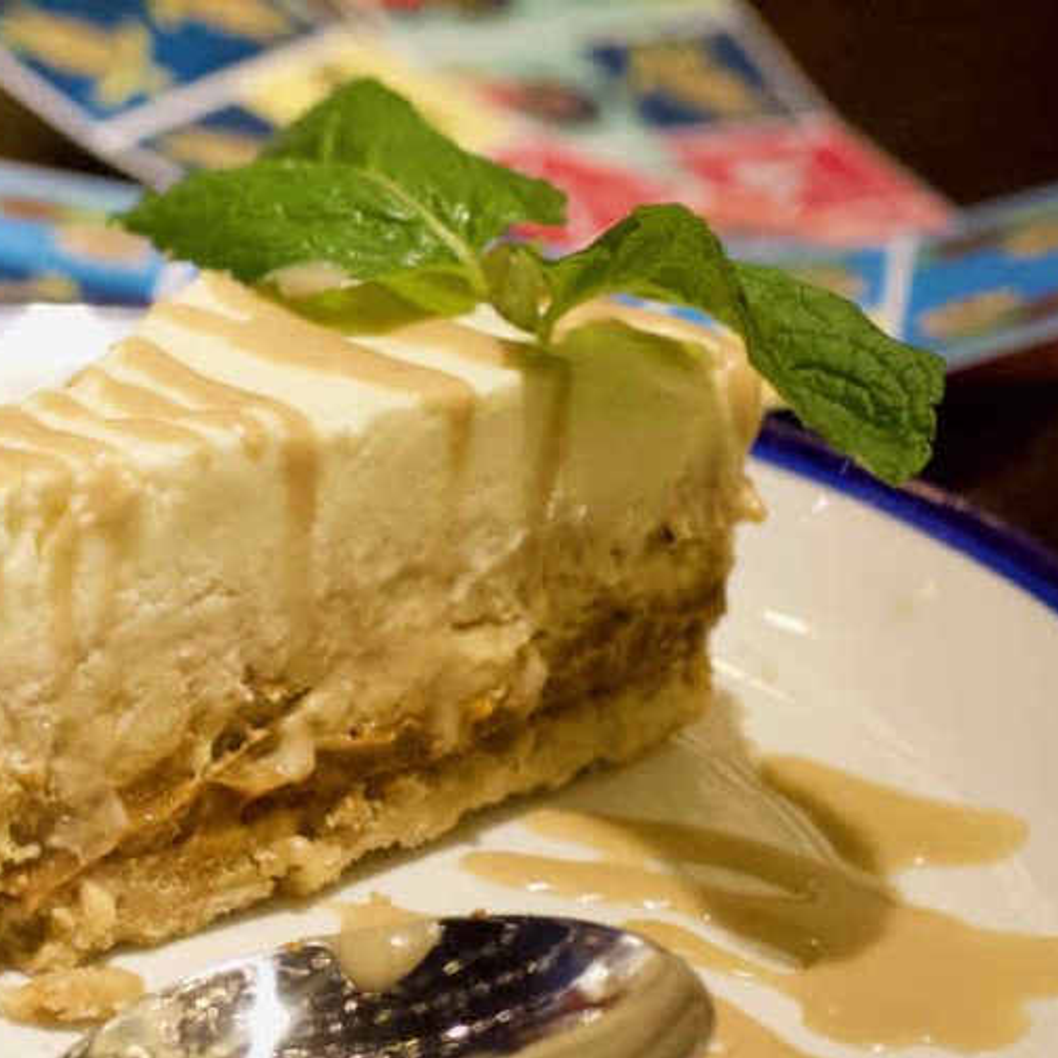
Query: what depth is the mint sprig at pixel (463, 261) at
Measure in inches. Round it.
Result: Approximately 13 inches
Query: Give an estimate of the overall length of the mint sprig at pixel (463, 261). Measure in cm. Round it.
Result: Approximately 8 centimetres
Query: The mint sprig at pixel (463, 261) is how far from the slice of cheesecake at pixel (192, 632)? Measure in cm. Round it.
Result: Approximately 5 centimetres
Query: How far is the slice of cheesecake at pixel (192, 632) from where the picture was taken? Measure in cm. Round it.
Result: Approximately 30 centimetres
